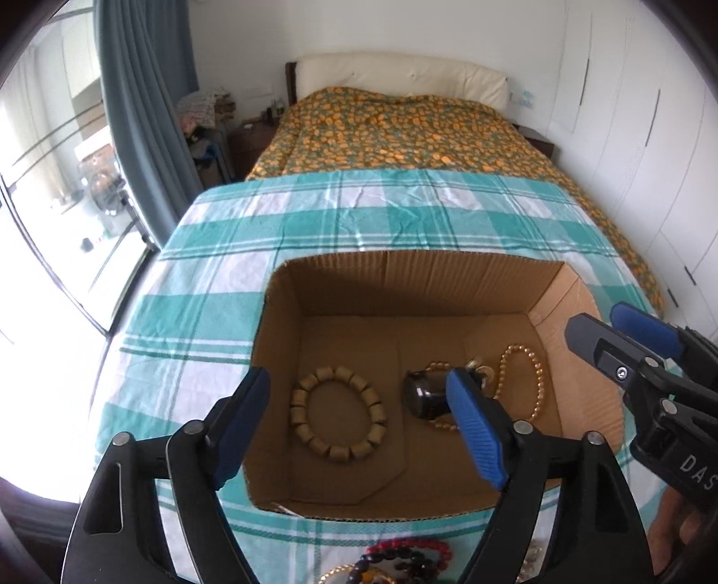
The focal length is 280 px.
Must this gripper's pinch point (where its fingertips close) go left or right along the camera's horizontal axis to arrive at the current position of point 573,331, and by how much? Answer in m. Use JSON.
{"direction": "right", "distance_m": 0.099}

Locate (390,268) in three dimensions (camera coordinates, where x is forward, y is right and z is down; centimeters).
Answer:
(24.1, 2.9, -2.6)

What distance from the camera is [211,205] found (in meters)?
0.482

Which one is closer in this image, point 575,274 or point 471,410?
point 471,410

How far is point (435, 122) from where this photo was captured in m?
1.511

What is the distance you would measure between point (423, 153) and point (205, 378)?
1377 millimetres

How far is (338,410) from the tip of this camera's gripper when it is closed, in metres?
0.124

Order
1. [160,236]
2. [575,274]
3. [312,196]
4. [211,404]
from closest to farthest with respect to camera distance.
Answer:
[575,274] < [211,404] < [312,196] < [160,236]

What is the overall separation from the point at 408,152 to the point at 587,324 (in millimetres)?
1404

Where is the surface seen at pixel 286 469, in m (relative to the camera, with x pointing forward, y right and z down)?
(0.195, -0.058, 0.143)

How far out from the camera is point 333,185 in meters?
0.496

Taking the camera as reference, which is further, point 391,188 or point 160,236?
point 160,236

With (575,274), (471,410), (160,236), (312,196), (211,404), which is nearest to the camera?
(471,410)

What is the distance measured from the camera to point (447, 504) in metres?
0.148

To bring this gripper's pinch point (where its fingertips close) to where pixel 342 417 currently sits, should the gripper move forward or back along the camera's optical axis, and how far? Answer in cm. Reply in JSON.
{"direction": "forward", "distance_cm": 10.0}

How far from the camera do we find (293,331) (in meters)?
0.259

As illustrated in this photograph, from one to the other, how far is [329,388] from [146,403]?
22.0 centimetres

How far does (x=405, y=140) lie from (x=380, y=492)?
1.585 metres

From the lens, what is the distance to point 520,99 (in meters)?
1.672

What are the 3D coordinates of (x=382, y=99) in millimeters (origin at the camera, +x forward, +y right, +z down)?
(1549, 173, -1362)

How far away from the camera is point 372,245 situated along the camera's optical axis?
1.252 feet

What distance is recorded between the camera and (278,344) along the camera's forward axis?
0.225 m

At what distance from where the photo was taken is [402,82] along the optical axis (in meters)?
1.538

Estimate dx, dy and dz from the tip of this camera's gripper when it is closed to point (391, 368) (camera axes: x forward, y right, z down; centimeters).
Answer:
(13.1, 3.3, 3.4)

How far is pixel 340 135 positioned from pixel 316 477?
5.431 ft

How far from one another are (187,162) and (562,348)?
1.900 metres

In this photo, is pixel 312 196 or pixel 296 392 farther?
pixel 312 196
